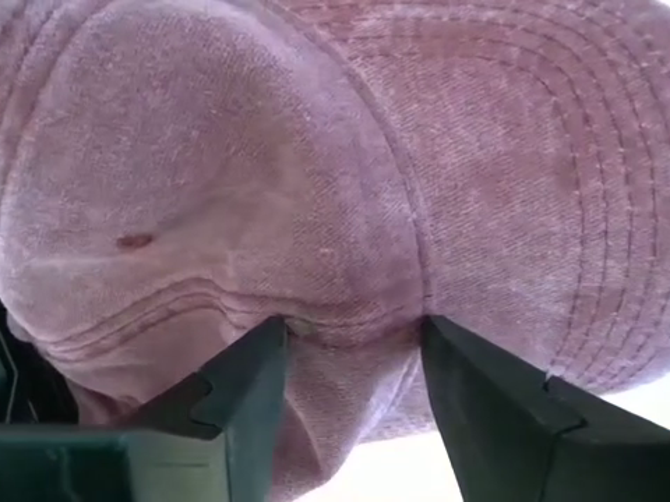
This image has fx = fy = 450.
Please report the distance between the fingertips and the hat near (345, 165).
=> 0.040 meters
